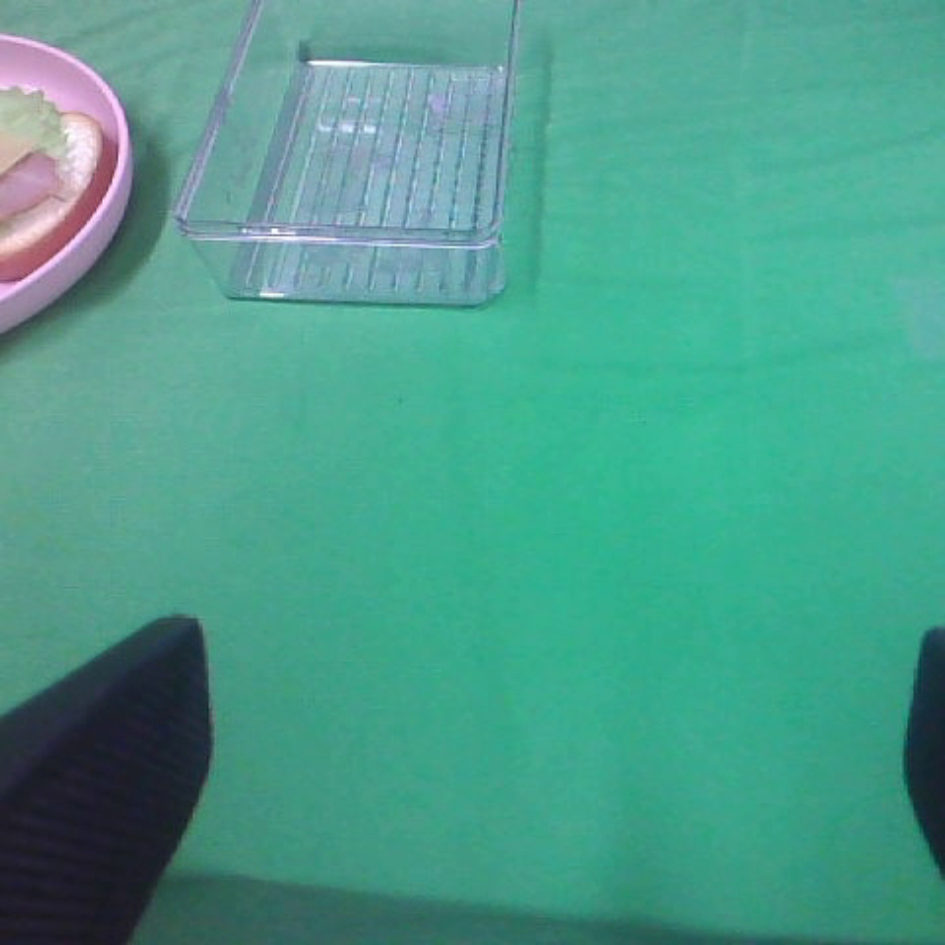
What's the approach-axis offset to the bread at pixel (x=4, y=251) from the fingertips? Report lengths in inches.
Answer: about 13 in
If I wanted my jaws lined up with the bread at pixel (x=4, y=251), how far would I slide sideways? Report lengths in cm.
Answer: left 23 cm
